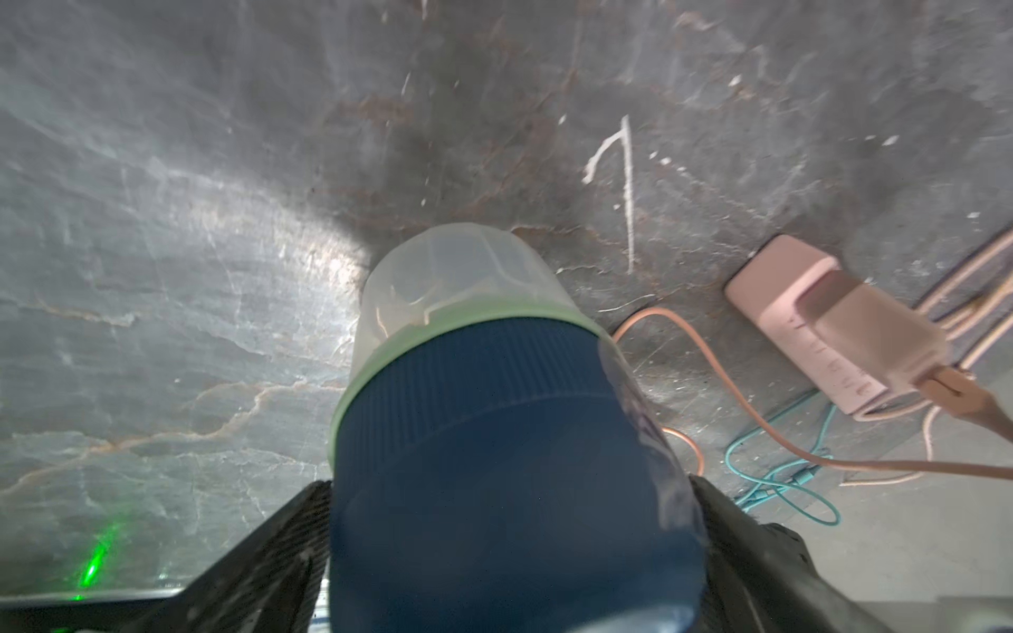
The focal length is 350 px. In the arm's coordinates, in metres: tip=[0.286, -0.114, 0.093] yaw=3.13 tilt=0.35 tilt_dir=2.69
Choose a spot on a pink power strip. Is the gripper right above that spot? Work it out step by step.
Pink power strip: pixel (765, 291)
Where the gripper would land: (447, 317)
Gap right in the image ≈ 0.159 m
Gap up in the image ≈ -0.005 m (measured parallel to the ground, though from here the point appears above the landing spot)
Image right, in the arm's axes = (cos(yaw), sin(yaw)) = (cos(3.13), sin(3.13)) = (-1.000, 0.012)
Image up, in the arm's axes = (-sin(yaw), cos(yaw)) = (-0.012, -1.000)
Move = gap right × image right + gap up × image up = 0.159 × (-1.000, 0.012) + (-0.005) × (-0.012, -1.000) = (-0.159, 0.007) m
Goal = tip + move = (0.286, -0.114) + (-0.159, 0.007) = (0.127, -0.107) m
Length of the move = √((-0.159)² + 0.007²) = 0.159 m
Lined up (within 0.02 m)? 0.159 ≥ 0.02, so no
